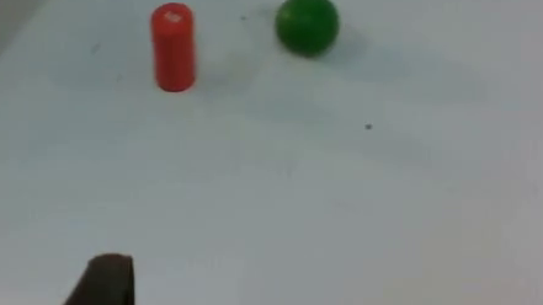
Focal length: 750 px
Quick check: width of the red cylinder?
1.0 inches
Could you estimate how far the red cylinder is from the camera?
19.0 inches
